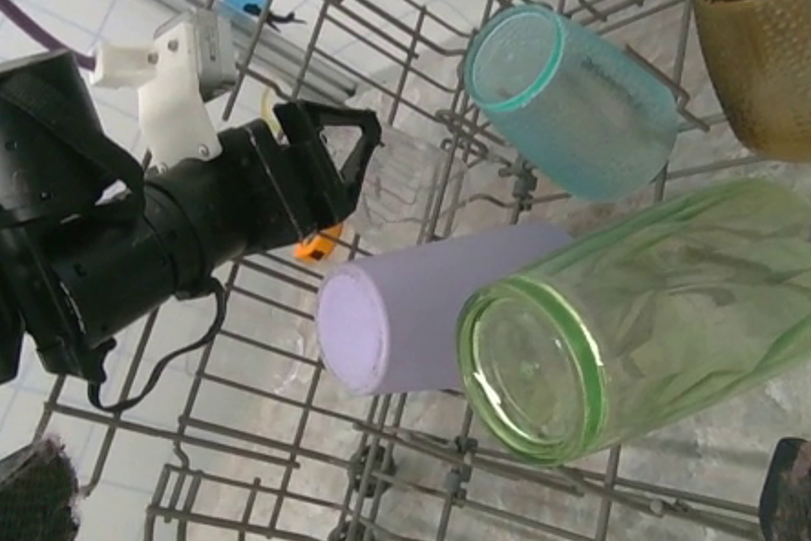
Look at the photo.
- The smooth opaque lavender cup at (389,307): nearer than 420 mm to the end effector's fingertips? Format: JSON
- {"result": true}
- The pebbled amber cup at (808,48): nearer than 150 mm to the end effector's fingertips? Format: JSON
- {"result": false}
